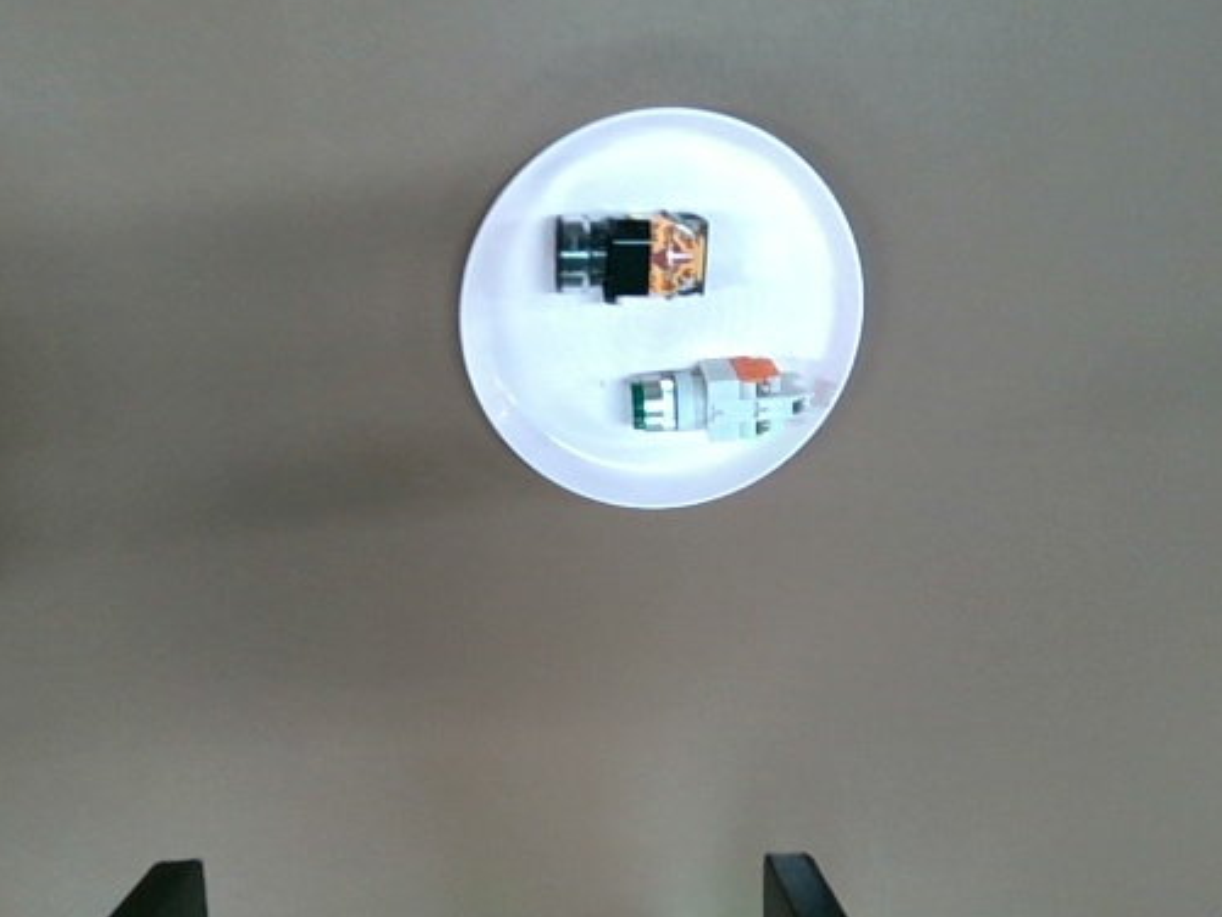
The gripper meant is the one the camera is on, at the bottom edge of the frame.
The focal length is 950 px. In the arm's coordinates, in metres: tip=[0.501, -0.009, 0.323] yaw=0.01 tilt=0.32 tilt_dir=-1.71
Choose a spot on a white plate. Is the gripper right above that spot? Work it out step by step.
White plate: at (554, 357)
Where the gripper would land: (548, 370)
Error right in the picture ~ 0.004 m
Error up in the picture ~ 0.007 m
Picture right, in the arm's axes = (cos(yaw), sin(yaw)) = (cos(0.01), sin(0.01)) = (1.000, 0.010)
Picture up, in the arm's axes = (-sin(yaw), cos(yaw)) = (-0.010, 1.000)
Move = error right * picture right + error up * picture up = 0.004 * (1.000, 0.010) + 0.007 * (-0.010, 1.000) = (0.004, 0.007) m
New position = tip + move = (0.501, -0.009) + (0.004, 0.007) = (0.505, -0.002) m
Distance to move = sqrt(0.004**2 + 0.007**2) = 0.008 m
Lined up (within 0.02 m)? 0.008 < 0.02, so yes
